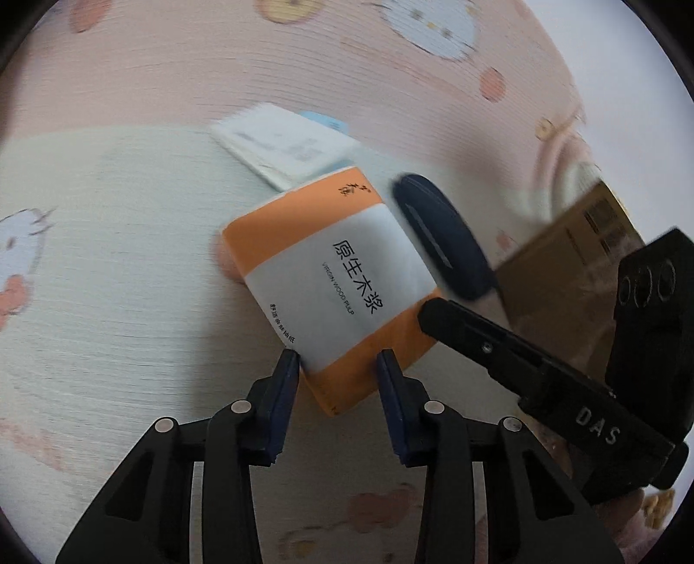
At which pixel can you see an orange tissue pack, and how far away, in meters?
[330, 278], 0.131 meters

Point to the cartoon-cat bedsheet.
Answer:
[109, 260]

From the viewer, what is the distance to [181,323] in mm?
123

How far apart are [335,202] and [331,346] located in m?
0.07

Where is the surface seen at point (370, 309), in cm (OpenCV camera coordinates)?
(1.4, 1.0, 13.5)

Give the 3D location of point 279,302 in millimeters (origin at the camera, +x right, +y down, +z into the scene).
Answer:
(-30, 6, 124)

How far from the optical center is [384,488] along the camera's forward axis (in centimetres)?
12.7

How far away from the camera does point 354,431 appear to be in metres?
0.14

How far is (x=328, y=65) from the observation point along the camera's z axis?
187mm

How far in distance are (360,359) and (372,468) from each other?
0.07m

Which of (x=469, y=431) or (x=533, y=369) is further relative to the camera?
(x=533, y=369)

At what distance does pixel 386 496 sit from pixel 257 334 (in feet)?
0.41

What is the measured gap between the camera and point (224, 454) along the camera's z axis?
55mm

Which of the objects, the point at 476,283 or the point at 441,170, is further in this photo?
the point at 441,170

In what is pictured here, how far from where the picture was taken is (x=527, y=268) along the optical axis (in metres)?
0.22

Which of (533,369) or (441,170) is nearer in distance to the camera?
(533,369)

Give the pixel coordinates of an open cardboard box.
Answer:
(573,243)

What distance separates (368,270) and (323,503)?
0.430 ft

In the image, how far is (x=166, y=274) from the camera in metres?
0.13

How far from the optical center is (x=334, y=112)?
0.22 meters
